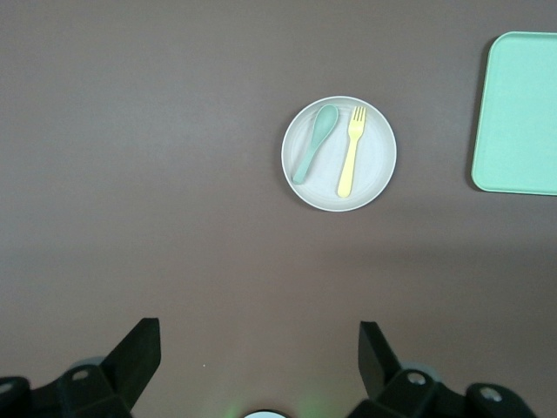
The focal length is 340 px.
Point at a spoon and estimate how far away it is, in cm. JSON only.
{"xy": [327, 115], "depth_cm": 59.1}
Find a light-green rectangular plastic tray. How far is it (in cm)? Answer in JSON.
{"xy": [515, 152], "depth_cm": 58.8}
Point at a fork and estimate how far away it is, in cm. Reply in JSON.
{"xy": [357, 125], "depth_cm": 59.4}
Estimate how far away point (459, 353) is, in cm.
65.6
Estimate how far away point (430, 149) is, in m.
0.60
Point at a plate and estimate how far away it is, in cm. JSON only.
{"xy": [376, 154], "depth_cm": 60.5}
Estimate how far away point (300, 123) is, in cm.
60.2
